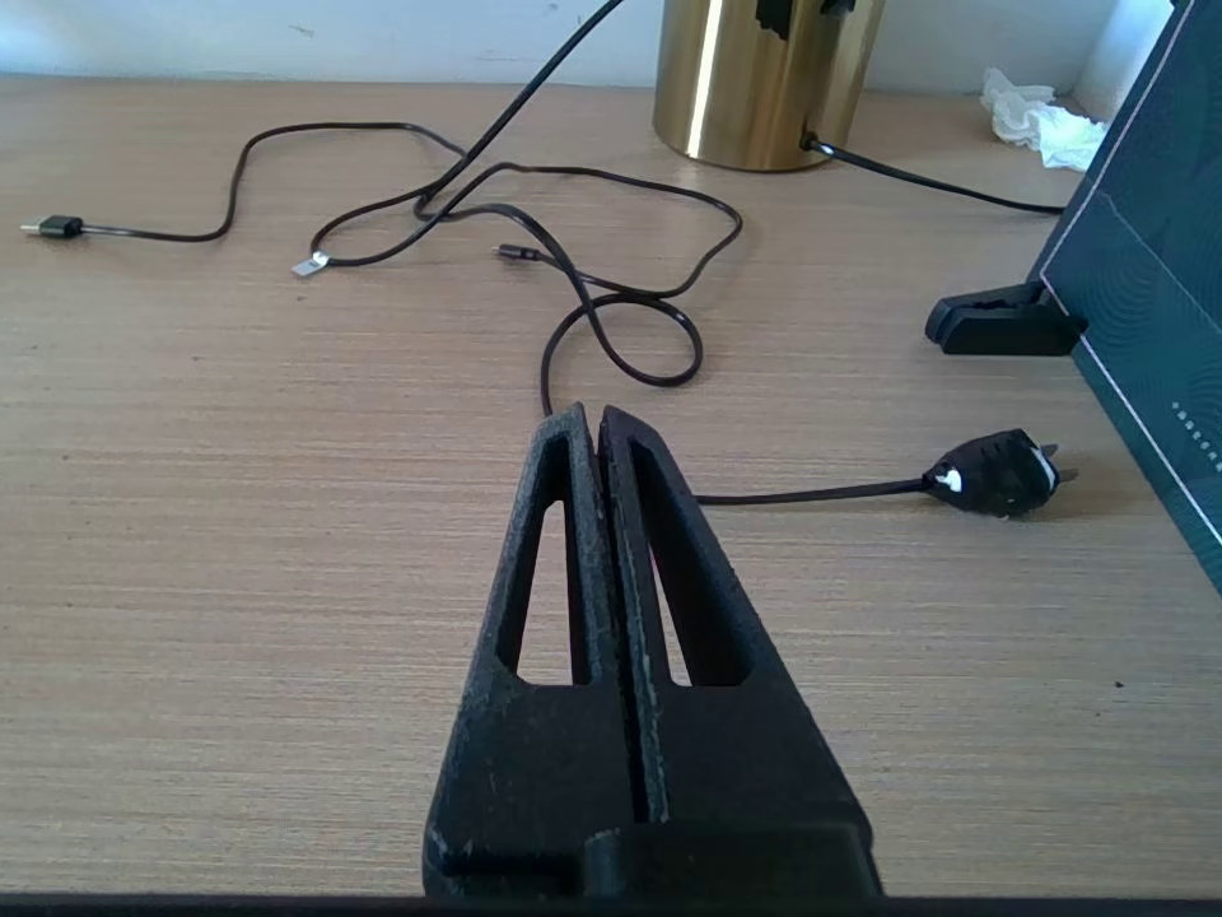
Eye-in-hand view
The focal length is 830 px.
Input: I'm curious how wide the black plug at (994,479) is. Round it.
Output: Around 3 cm
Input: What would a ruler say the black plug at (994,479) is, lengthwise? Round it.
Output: Around 4 cm
